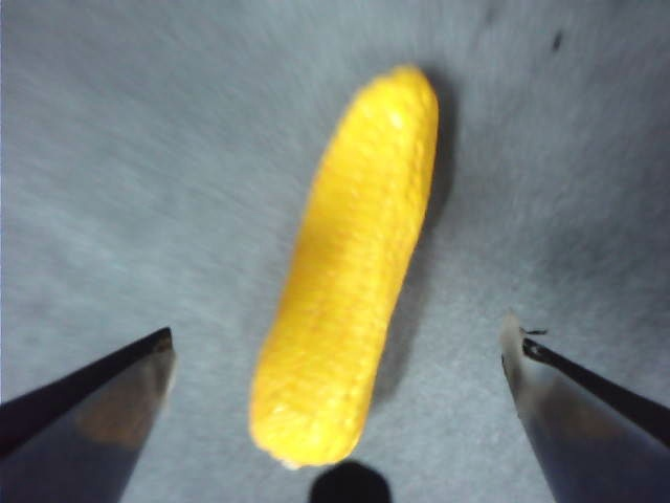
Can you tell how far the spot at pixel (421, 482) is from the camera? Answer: 7.0 inches.
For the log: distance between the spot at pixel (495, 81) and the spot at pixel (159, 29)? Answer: 5.2 inches.
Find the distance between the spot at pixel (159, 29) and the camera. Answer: 7.5 inches.
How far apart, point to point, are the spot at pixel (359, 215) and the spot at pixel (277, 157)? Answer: 2.1 inches.
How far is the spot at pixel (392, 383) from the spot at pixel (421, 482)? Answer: 1.5 inches.
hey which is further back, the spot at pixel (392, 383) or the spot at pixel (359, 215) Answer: The spot at pixel (392, 383).
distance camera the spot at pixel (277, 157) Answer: 7.2 inches.
